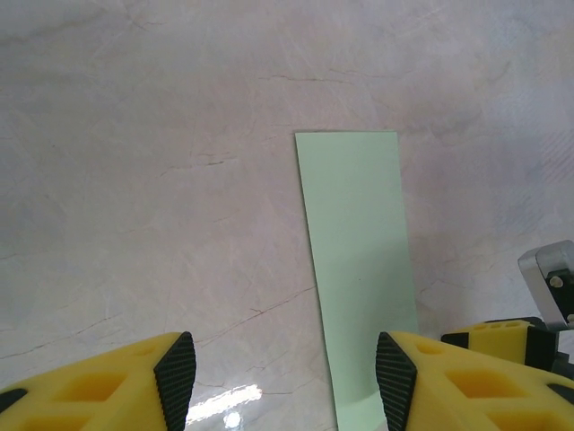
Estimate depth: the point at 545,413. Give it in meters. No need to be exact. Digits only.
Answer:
0.06
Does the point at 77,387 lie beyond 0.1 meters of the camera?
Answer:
No
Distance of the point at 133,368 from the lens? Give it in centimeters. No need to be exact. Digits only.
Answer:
7
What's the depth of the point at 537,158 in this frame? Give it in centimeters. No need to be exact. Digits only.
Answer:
42
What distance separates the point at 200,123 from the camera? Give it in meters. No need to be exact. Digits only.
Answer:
0.17
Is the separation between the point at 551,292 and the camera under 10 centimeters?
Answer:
No
